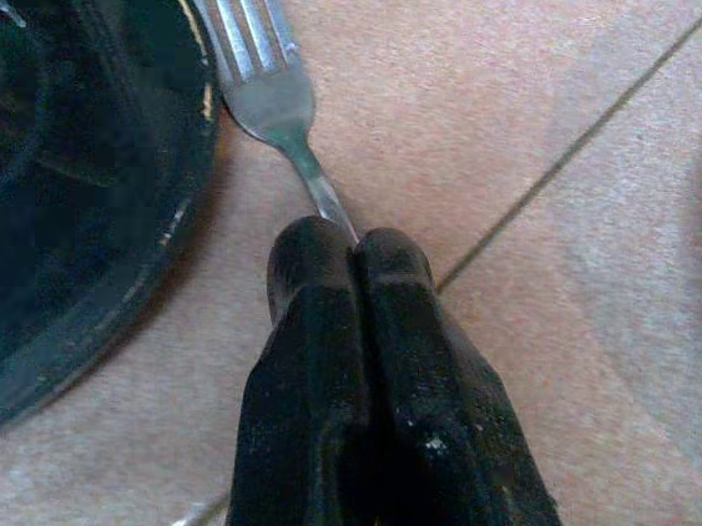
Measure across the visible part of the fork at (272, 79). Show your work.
True size ≈ 2.4 cm
Opposite edges: (225, 98), (305, 67)
Apparent size = sqrt((305 - 225)^2 + (98 - 67)^2) = 86 px
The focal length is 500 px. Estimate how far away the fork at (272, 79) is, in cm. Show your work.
Distance = focal length * true size / apparent size = 500 * 2.4 / 86 = 14.0 cm
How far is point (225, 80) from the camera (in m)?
0.13
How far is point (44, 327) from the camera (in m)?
0.09
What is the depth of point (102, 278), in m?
0.10
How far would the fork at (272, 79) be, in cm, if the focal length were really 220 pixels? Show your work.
Distance = focal length * true size / apparent size = 220 * 2.4 / 86 = 6.1 cm
